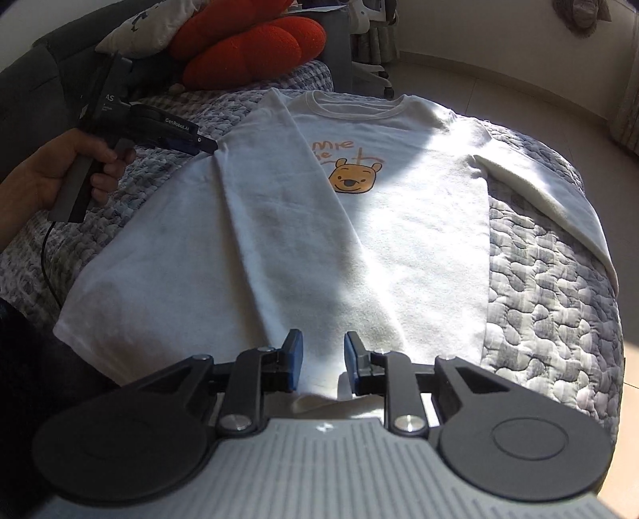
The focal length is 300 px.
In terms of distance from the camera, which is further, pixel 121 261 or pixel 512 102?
pixel 512 102

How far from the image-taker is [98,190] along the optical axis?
24.1 centimetres

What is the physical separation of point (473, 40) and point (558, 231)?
2.090 m

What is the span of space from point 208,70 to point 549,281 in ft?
2.272

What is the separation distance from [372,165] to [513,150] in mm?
200

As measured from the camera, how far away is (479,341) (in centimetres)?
16.9

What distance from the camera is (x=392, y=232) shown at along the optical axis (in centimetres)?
23.2

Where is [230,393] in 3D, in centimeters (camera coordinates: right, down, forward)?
(-2.3, 3.3, 6.8)

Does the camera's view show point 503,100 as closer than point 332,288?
No

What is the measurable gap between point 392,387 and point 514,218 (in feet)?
0.809

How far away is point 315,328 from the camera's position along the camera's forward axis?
0.186 meters

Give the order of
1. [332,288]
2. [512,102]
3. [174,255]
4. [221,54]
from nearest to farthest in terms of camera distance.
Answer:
1. [332,288]
2. [174,255]
3. [221,54]
4. [512,102]

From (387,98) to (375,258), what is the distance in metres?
1.435

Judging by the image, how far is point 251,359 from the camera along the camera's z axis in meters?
0.089

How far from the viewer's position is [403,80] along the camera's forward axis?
1.530 m

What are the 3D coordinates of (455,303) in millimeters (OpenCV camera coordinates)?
(92, 26, 189)

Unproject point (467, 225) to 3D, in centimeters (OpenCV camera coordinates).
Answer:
(12.3, -3.4, 23.0)

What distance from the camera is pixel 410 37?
5.364ft

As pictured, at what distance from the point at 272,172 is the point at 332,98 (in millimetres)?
211

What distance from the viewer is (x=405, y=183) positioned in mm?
268

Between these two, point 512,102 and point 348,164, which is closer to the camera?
point 348,164

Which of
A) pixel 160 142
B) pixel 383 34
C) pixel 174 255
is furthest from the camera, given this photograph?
pixel 383 34

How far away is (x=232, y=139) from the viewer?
14.03 inches
